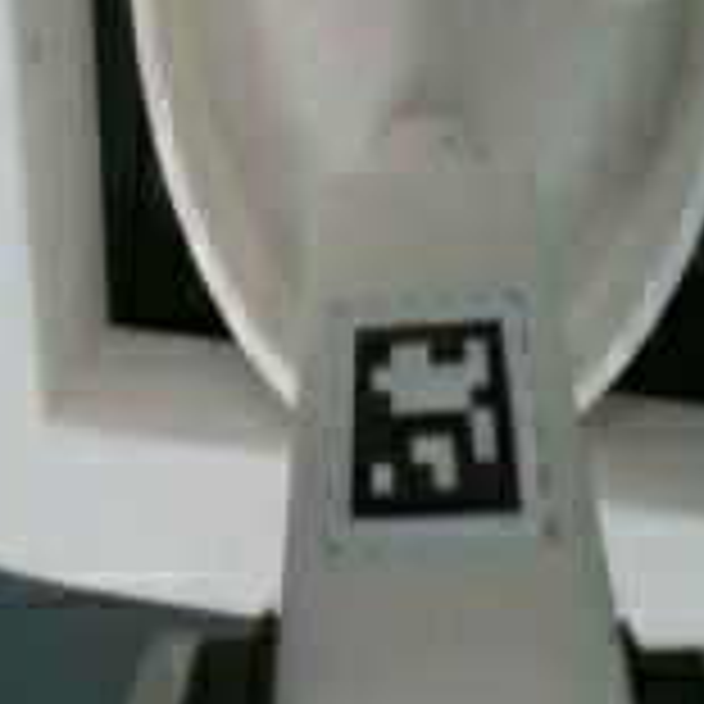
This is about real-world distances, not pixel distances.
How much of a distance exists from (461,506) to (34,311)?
9.7 cm

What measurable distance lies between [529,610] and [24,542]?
4.58 inches

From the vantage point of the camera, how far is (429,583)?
0.069 metres

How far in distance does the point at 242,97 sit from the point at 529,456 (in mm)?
91

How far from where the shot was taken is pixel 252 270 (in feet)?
0.472

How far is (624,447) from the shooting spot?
0.470 ft

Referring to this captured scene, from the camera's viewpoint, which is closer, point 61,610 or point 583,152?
point 583,152

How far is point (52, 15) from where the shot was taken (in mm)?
140

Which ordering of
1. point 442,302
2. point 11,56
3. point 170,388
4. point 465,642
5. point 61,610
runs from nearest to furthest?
point 465,642 < point 442,302 < point 11,56 < point 170,388 < point 61,610

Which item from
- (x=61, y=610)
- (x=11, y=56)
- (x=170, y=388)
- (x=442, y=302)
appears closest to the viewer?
(x=442, y=302)

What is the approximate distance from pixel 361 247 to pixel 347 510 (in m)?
0.026

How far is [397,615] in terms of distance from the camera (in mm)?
68

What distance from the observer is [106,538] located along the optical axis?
14.6 centimetres

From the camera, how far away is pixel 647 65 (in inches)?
5.36

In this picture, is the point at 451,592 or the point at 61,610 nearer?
the point at 451,592

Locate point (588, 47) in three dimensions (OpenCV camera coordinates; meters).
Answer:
(0.047, -0.034, 0.139)

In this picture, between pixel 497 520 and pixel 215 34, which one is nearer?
pixel 497 520

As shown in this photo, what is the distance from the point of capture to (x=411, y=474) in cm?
7.6

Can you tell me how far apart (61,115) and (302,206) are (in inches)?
1.89

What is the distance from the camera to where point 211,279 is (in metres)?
0.136

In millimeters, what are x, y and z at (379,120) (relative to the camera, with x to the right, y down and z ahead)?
(6, -27, 146)

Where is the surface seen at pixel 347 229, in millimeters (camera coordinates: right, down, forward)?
(-1, -9, 96)
